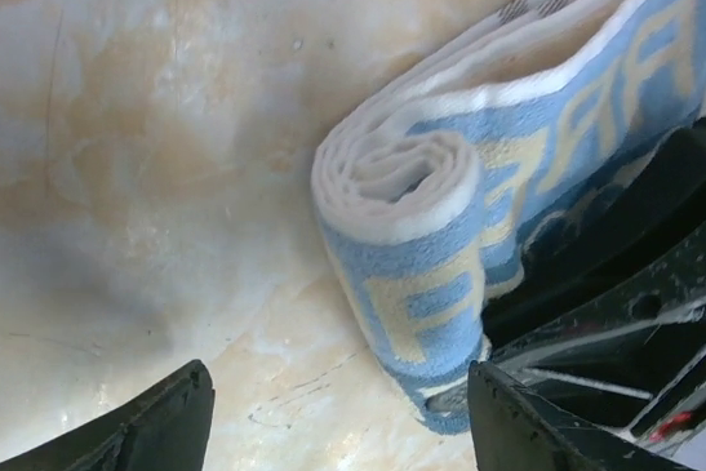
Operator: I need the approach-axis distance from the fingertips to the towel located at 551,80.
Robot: 5.9 cm
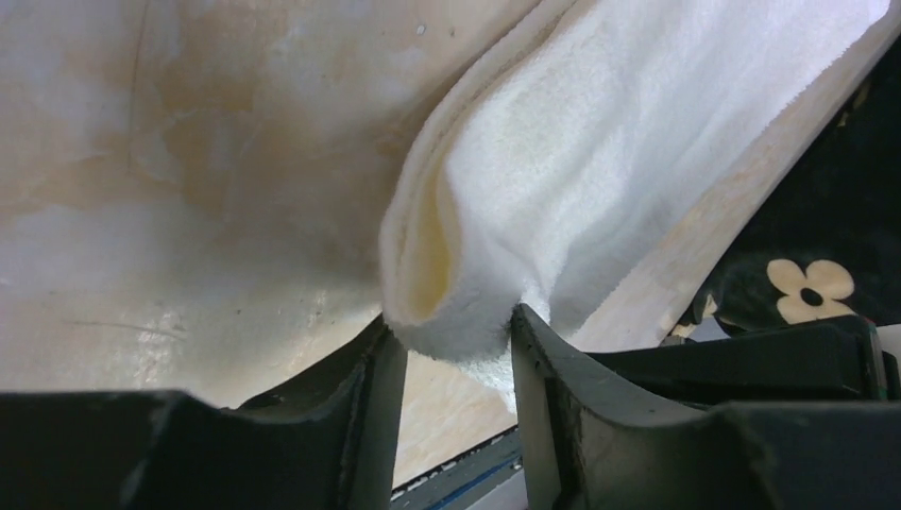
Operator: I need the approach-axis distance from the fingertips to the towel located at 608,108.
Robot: 4.9 cm
